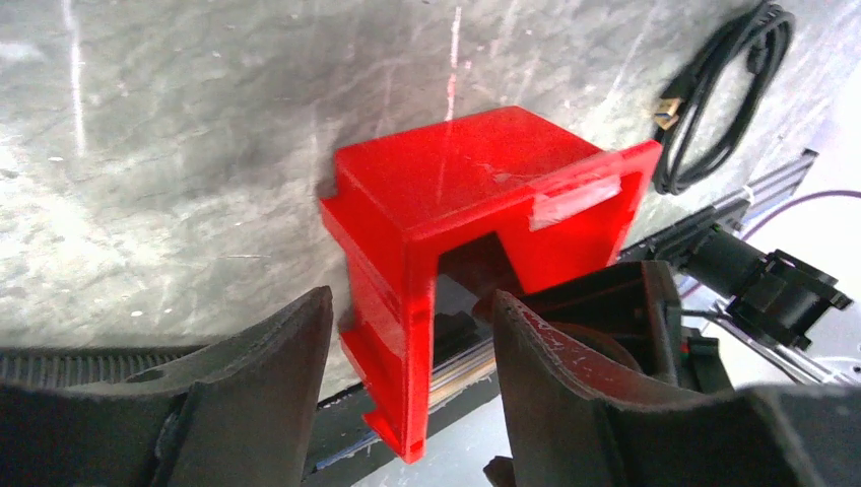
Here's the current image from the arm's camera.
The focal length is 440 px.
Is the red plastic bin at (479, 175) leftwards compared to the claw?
no

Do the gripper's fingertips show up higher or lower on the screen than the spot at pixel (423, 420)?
The gripper's fingertips are higher in the picture.

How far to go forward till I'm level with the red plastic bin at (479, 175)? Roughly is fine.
Close to 0.04 meters.

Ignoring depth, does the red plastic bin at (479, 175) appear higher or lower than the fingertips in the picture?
In the picture, the red plastic bin at (479, 175) appears higher than the fingertips.

